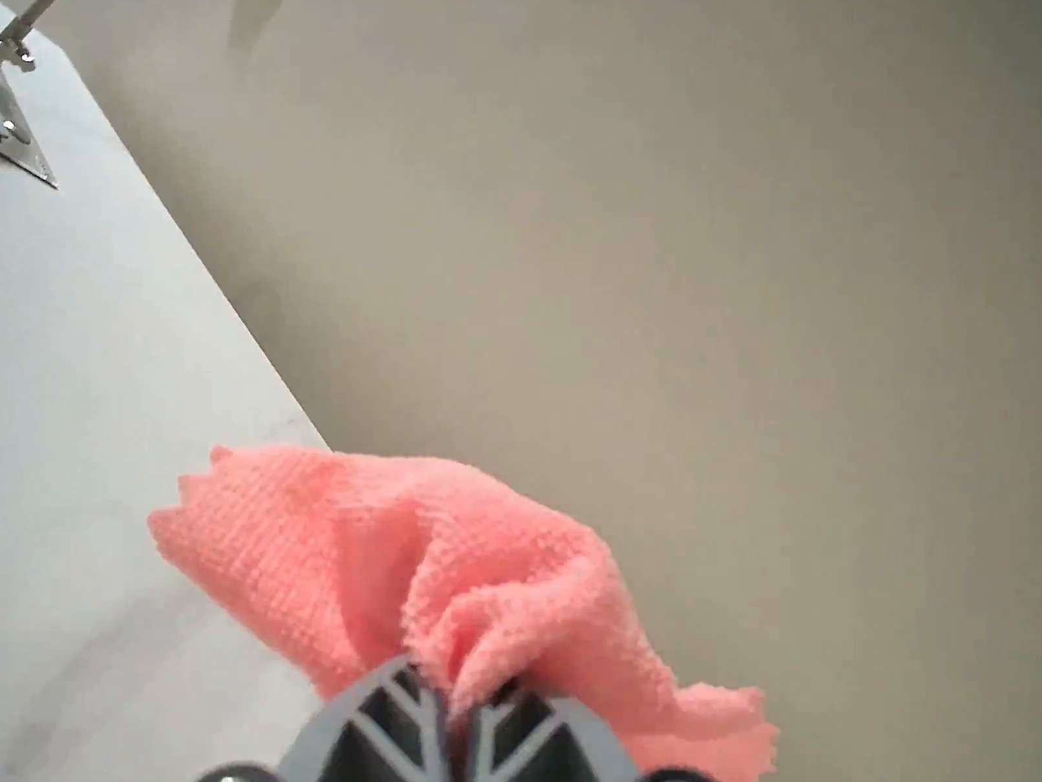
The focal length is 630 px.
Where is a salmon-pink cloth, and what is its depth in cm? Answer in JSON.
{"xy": [358, 562], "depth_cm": 11.9}
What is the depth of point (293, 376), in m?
0.959
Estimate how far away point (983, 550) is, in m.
0.692
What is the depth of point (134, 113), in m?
1.106
